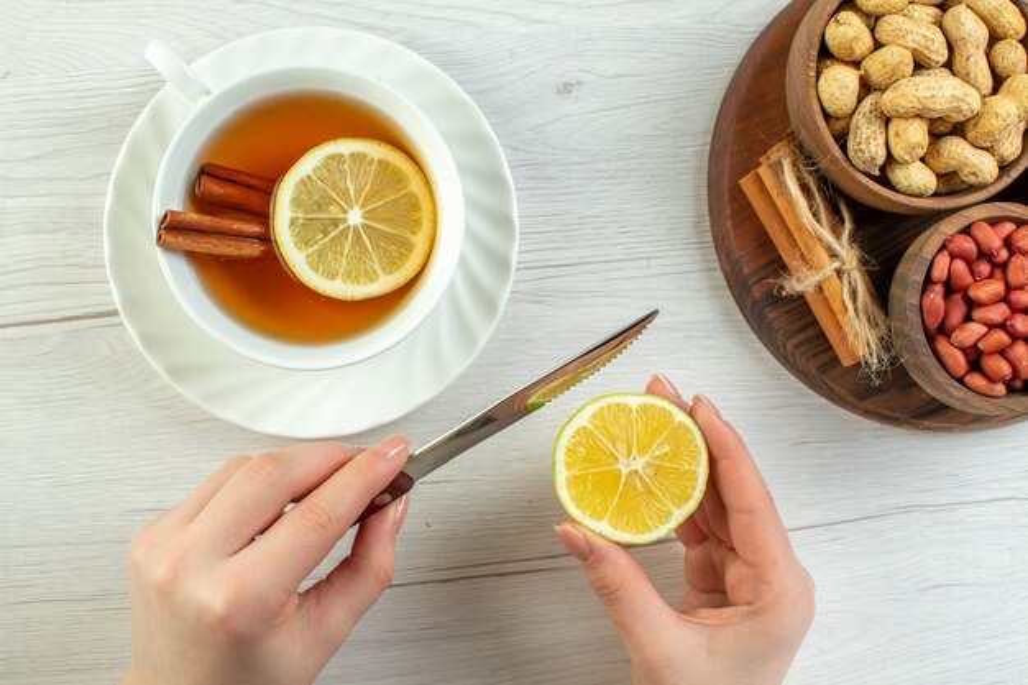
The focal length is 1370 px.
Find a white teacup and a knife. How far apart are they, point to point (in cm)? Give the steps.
White teacup: at (189, 166), depth ≈ 47.3 cm
Knife: at (508, 411), depth ≈ 48.3 cm
Difference across the image ≈ 13.9 cm
Depth difference = 48.3 − 47.3 = 1.0 cm
Total distance = √(difference across the image² + depth difference²) = √(13.9² + 1.0²) = 13.9 cm
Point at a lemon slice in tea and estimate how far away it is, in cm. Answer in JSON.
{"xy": [353, 219], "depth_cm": 49.6}
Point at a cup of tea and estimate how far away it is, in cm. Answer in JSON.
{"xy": [268, 153], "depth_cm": 50.1}
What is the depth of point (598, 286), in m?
0.53
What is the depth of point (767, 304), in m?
0.52
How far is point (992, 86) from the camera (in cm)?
50.8
